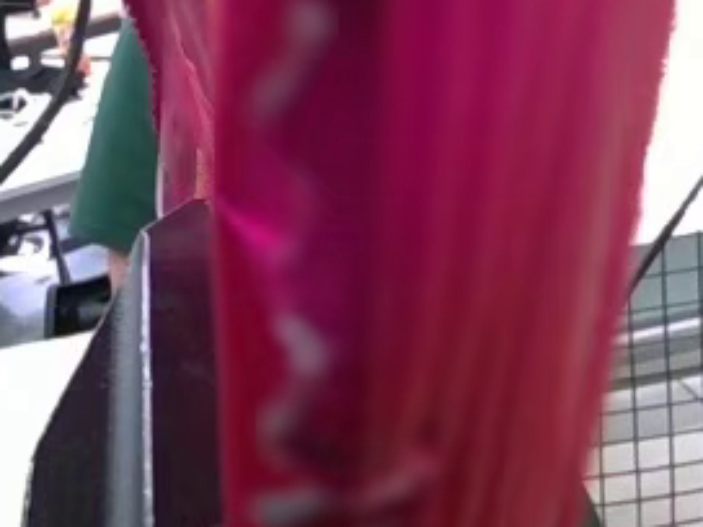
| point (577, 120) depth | 0.052 m |
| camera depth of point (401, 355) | 0.055 m |
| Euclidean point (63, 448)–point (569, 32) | 0.042 m |
